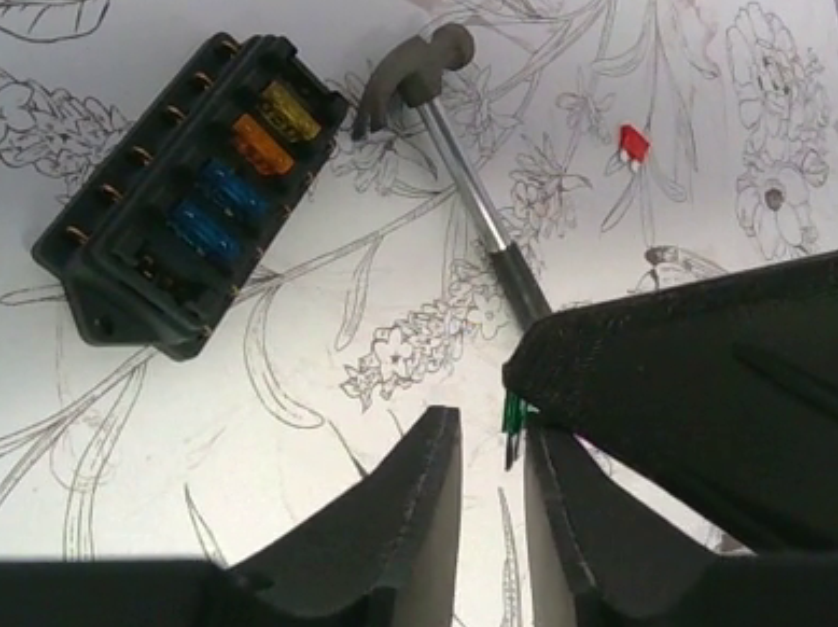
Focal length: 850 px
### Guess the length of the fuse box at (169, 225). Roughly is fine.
around 4 inches

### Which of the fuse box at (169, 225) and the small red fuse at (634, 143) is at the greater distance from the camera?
the small red fuse

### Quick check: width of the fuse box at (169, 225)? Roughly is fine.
around 2 inches

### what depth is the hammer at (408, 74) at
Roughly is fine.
around 12 inches

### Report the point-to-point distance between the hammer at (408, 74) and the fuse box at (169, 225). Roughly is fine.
around 5 inches

